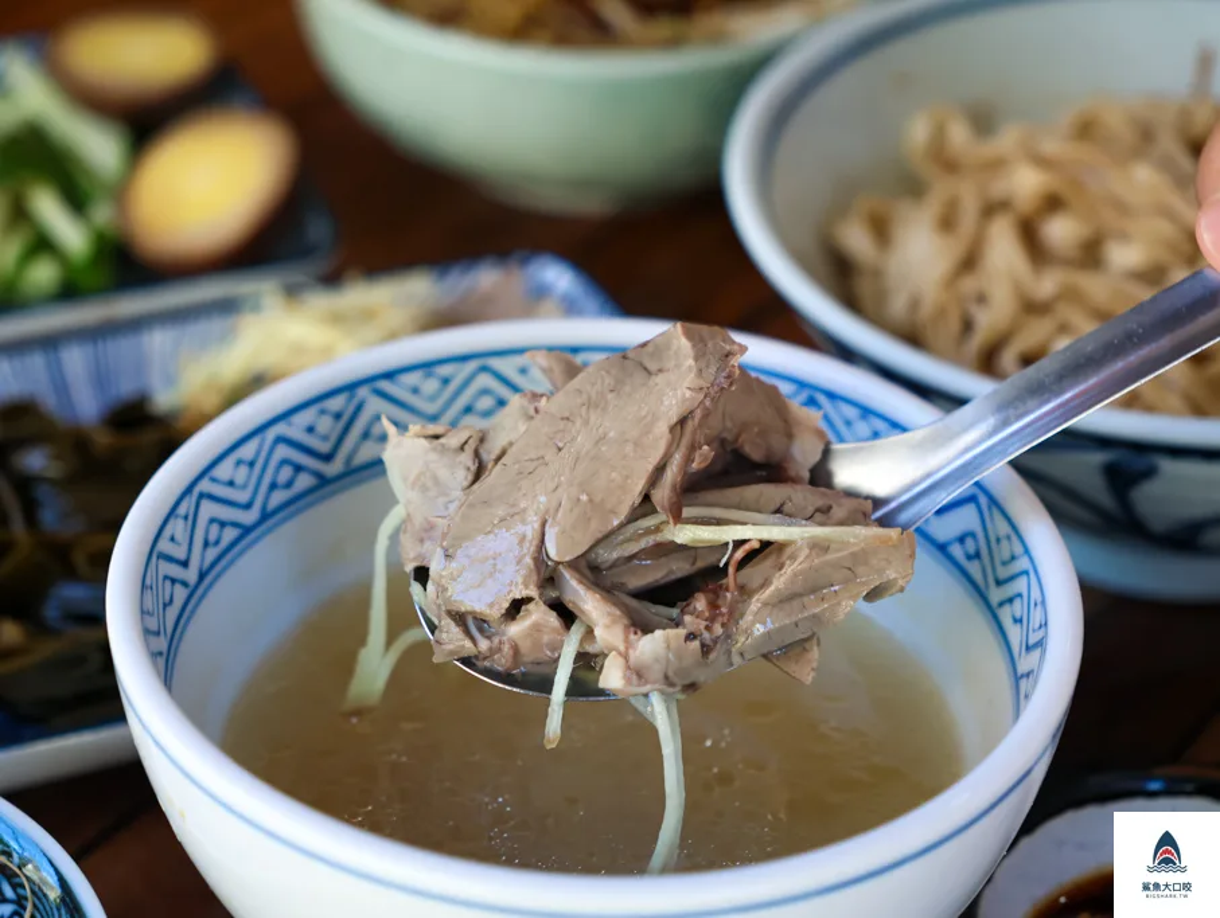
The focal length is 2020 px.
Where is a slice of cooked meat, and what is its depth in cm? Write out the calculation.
Position in the image: (576, 469)
Endpoints: (441, 606), (716, 329)
Span in the image = sqrt((716 - 441)^2 + (606 - 329)^2) = 390 px
True span: about 4.9 cm
Distance = focal length * true span / span in the image = 2020 * 4.9 / 390 = 25.4 cm
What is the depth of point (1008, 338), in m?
0.359
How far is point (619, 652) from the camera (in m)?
0.244
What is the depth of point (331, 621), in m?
0.295
